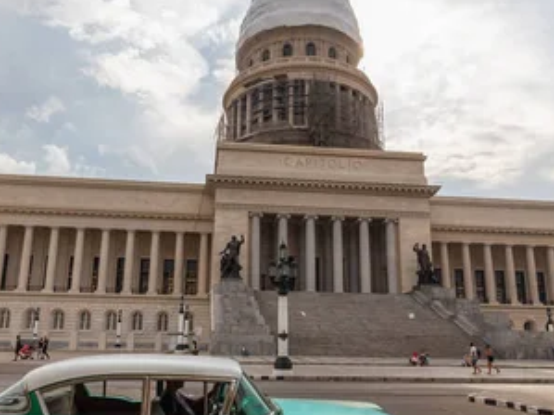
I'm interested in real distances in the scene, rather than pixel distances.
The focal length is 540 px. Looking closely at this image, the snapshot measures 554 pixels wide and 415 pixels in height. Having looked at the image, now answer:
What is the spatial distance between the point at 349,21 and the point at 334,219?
109 ft

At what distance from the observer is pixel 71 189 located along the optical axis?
50614 millimetres

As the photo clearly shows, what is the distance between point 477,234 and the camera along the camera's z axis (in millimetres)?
54235

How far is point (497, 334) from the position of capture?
33.7 m

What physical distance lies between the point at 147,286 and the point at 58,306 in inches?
326

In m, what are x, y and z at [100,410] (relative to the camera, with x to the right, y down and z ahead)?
(-1.47, 1.69, 4.36)

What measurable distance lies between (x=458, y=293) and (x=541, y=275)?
33.0 ft

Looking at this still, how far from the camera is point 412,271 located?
46.8 m

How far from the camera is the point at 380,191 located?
48.4 m

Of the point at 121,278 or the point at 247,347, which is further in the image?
the point at 121,278

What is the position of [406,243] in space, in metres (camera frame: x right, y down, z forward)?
(11.39, 3.24, 47.57)

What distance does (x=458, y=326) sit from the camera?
35.2 meters

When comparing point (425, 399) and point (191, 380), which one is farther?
point (425, 399)

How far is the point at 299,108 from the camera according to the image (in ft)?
199

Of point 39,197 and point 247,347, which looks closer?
point 247,347

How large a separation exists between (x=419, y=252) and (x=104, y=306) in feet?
90.6

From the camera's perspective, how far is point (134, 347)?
39.3 metres

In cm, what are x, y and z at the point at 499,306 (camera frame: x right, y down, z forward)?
(2141, 962, 5206)

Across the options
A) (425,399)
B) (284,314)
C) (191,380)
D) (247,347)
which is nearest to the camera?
(191,380)

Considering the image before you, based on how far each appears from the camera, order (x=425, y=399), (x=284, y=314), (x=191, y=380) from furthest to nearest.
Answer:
(x=284, y=314) → (x=425, y=399) → (x=191, y=380)

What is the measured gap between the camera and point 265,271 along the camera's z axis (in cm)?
4864

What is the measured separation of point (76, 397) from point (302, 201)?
1714 inches

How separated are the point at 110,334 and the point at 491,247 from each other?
38.4 meters
